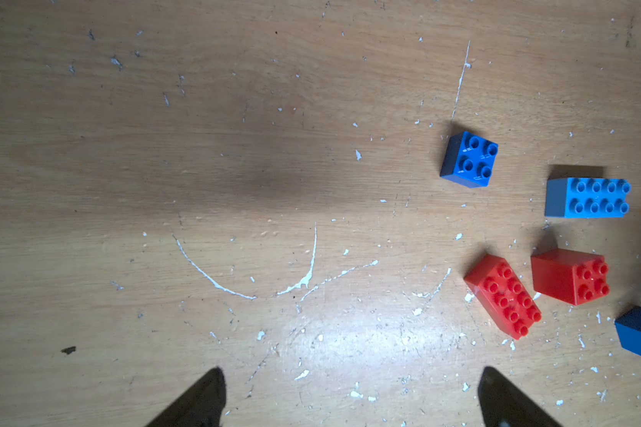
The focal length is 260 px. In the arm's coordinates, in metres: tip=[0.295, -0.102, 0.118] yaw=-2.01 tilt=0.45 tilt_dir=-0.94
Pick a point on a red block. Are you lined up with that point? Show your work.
Red block: pixel (492, 281)
Where the gripper would land: (310, 287)
Gap right in the picture: about 0.147 m
Gap up in the picture: about 0.002 m
Picture right, in the arm's axes = (cos(yaw), sin(yaw)) = (cos(-2.01), sin(-2.01)) = (-0.425, -0.905)
Picture up, in the arm's axes = (-sin(yaw), cos(yaw)) = (0.905, -0.425)
Move = gap right * picture right + gap up * picture up = 0.147 * (-0.425, -0.905) + 0.002 * (0.905, -0.425) = (-0.061, -0.134) m
New position = tip + move = (0.295, -0.102) + (-0.061, -0.134) = (0.234, -0.236) m
Length of the move = sqrt((-0.061)^2 + (-0.134)^2) = 0.147 m
Lined up (within 0.02 m)? 0.147 >= 0.02, so no
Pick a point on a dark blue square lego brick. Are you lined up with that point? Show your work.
Dark blue square lego brick: pixel (467, 168)
Where the gripper would land: (310, 287)
Gap right in the picture: about 0.120 m
Gap up in the picture: about 0.086 m
Picture right, in the arm's axes = (cos(yaw), sin(yaw)) = (cos(-2.01), sin(-2.01)) = (-0.425, -0.905)
Picture up, in the arm's axes = (-sin(yaw), cos(yaw)) = (0.905, -0.425)
Move = gap right * picture right + gap up * picture up = 0.120 * (-0.425, -0.905) + 0.086 * (0.905, -0.425) = (0.027, -0.145) m
New position = tip + move = (0.295, -0.102) + (0.027, -0.145) = (0.322, -0.247) m
Length of the move = sqrt(0.027^2 + (-0.145)^2) = 0.147 m
Lined up (within 0.02 m)? 0.147 >= 0.02, so no
